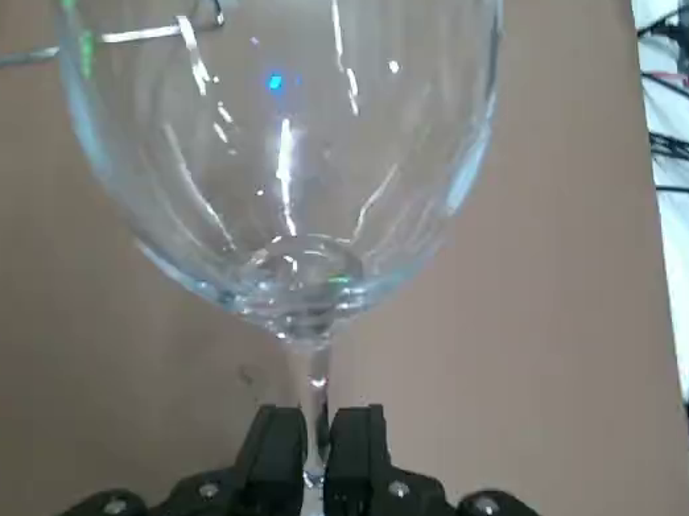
(1) which is nearer, pixel (210, 382) or pixel (624, 100)
Solution: Pixel (210, 382)
(2) ok so pixel (152, 457) and pixel (8, 114), which one is further away from the camera in this shot
Solution: Pixel (8, 114)
(3) Which is closest to the camera between pixel (0, 78) and pixel (73, 437)?
Solution: Pixel (73, 437)
(4) Guess how far pixel (412, 360) is from the lens.
Solution: Around 36.4 centimetres
